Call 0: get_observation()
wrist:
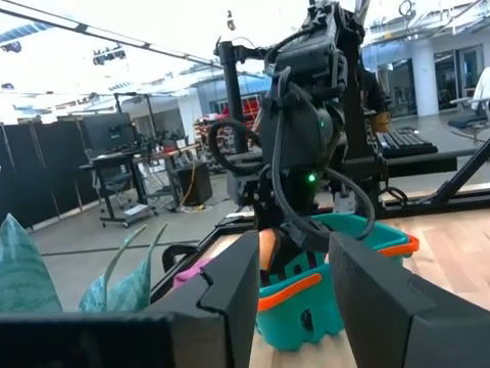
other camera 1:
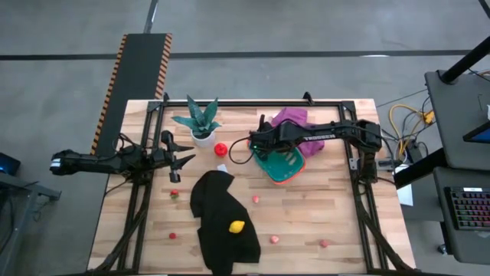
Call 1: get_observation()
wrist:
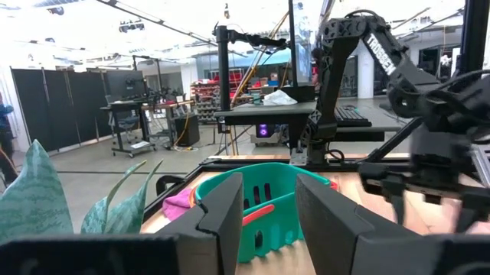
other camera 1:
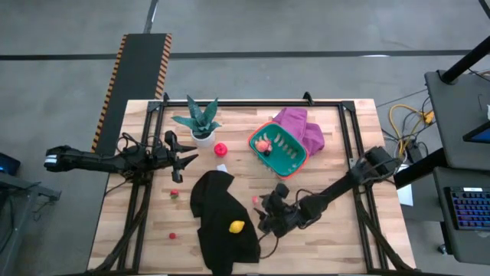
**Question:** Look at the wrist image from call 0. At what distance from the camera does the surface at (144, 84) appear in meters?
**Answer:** Close to 5.22 m.

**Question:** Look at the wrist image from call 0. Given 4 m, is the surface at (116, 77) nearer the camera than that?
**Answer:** Nope.

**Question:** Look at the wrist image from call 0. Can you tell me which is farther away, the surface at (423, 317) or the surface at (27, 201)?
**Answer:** I think the surface at (27, 201).

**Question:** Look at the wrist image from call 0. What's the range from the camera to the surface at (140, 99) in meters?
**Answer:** Estimated at 5.19 m.

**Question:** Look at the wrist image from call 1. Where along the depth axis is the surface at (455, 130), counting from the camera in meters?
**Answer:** The depth is 0.32 m.

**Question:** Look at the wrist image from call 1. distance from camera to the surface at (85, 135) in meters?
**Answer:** It's roughly 4.53 m from the lens.

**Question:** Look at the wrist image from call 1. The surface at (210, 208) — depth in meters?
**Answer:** It's about 0.07 m away.

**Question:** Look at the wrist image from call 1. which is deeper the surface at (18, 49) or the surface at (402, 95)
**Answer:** Looks like the surface at (18, 49).

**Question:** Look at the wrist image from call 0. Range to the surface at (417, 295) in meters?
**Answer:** I'd estimate 0.06 m.

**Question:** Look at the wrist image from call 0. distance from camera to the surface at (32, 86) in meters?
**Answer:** Maybe 4.88 m.

